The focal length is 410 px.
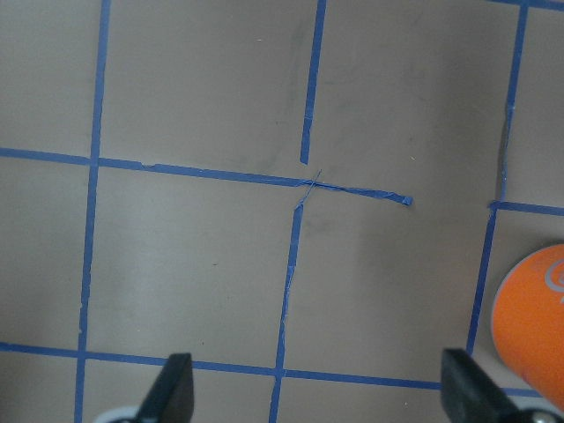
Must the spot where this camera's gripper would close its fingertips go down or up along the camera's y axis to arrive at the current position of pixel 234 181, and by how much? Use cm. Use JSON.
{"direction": "up", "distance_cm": 9.4}

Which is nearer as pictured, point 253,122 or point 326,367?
point 253,122

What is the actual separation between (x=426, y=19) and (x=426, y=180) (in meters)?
0.186

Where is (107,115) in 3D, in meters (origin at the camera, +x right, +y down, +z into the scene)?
(-0.203, -0.112, 0.473)

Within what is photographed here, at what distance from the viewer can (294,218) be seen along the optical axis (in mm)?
494

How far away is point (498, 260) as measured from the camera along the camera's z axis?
508mm

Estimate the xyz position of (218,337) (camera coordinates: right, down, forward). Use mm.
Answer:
(-79, 155, 508)

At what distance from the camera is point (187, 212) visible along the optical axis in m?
0.489

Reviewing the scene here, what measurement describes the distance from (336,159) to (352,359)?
9.96 inches

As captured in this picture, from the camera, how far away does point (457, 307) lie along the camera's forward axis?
51.3cm

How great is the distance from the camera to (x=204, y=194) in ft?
1.598

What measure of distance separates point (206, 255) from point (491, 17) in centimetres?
43.7

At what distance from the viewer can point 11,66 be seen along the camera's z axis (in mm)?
463

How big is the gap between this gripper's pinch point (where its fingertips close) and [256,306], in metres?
0.352

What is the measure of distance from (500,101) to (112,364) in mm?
571

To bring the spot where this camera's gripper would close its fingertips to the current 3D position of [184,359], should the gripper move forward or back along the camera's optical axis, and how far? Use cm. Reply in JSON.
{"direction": "back", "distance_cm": 2.0}

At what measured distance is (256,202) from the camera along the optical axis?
0.490 meters

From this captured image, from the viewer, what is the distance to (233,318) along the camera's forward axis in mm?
505

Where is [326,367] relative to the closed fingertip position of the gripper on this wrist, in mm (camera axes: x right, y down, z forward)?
(43, 137, 356)

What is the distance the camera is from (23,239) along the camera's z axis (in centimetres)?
48.6

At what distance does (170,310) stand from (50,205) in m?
0.188

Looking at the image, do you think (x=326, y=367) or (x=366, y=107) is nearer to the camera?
(x=366, y=107)

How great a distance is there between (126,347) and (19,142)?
275 millimetres

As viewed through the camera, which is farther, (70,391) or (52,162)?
(70,391)

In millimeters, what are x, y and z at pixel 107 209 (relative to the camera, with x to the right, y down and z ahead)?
(-208, -4, 485)
